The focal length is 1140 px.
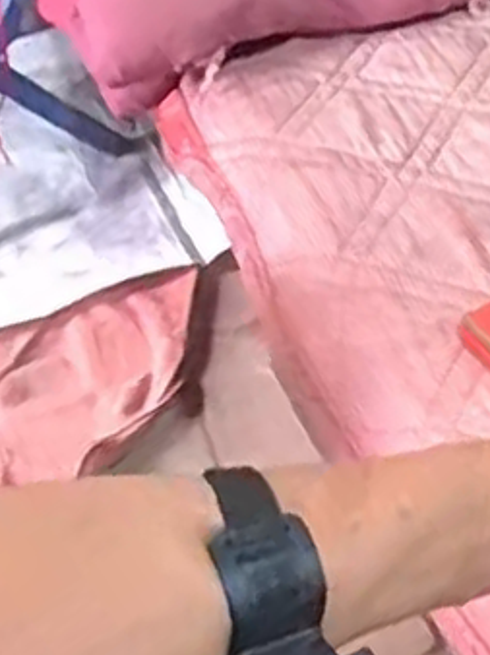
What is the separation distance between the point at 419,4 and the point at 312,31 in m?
0.092

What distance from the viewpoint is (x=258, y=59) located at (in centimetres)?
87.1

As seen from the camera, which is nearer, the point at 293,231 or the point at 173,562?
the point at 173,562

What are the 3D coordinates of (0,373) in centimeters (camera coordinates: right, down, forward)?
(-27.2, 4.9, 131.7)

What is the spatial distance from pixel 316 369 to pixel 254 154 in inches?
8.00

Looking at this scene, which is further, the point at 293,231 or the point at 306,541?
the point at 293,231

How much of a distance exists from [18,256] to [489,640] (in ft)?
3.184

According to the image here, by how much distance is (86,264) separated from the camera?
142.6cm

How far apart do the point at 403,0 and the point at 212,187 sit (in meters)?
0.229

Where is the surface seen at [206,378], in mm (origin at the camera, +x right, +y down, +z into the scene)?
(-43, 57, 1313)

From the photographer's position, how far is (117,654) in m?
0.383

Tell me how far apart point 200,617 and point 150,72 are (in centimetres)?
56.3

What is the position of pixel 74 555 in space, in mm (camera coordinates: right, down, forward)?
(-54, 72, 382)

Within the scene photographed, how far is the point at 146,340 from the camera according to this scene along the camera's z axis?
1.340 meters

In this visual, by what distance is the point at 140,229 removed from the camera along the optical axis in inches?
57.51

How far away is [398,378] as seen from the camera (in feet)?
2.023

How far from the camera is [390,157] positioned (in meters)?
0.769

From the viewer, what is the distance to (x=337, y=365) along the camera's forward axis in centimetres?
65.6

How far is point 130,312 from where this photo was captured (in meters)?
1.371

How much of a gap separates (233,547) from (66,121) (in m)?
1.208
